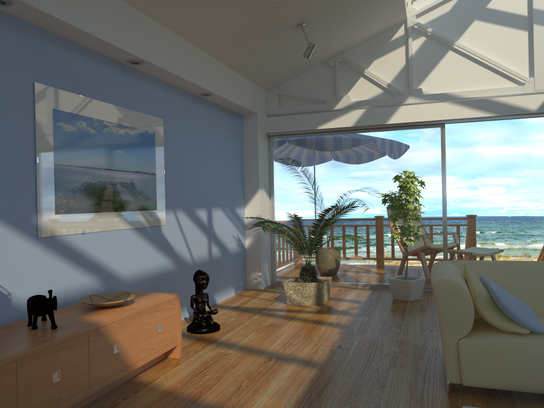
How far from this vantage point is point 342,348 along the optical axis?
11.4ft

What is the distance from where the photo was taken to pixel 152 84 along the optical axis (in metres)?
4.04

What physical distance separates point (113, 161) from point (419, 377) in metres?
2.58

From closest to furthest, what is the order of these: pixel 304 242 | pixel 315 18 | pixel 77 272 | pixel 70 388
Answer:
pixel 70 388, pixel 77 272, pixel 315 18, pixel 304 242

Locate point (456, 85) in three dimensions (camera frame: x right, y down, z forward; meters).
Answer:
(2.15, -1.38, 5.49)

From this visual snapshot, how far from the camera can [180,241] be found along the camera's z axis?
444 cm

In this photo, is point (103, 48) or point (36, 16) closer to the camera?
point (36, 16)

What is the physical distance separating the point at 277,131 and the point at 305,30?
59.5 inches

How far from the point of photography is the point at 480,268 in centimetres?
321

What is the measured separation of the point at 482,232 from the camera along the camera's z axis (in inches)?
451

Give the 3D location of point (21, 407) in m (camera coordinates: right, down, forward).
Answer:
(-1.10, 0.89, 2.07)

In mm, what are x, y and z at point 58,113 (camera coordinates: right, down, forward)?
(-1363, -576, 3011)

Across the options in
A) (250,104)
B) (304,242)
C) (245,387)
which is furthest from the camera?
(250,104)

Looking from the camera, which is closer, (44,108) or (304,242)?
(44,108)

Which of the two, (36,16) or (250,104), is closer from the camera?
(36,16)

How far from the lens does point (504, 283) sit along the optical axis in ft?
10.1

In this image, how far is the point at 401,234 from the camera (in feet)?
16.6

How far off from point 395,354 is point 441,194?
279cm

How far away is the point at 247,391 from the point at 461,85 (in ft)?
14.3

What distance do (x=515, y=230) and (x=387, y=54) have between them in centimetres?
740

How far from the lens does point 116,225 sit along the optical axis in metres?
3.53

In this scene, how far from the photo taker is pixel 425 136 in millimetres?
5632

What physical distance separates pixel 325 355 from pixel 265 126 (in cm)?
353
